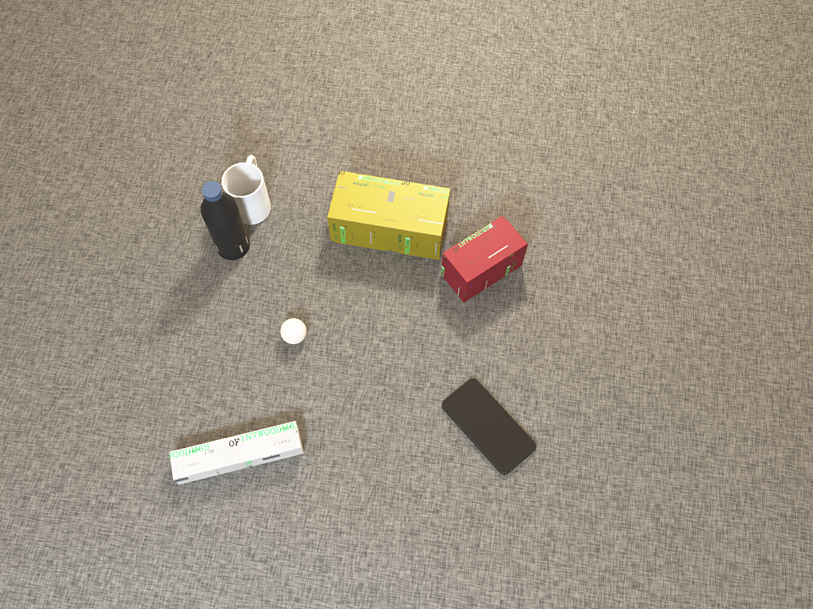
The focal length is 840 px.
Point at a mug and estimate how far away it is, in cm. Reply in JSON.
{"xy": [244, 185], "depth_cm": 150.5}
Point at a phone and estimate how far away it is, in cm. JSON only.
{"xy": [488, 426], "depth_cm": 134.1}
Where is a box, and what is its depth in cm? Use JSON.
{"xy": [483, 258], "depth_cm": 138.6}
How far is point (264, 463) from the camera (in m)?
1.323
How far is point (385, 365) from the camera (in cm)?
139.2
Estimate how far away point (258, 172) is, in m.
1.450
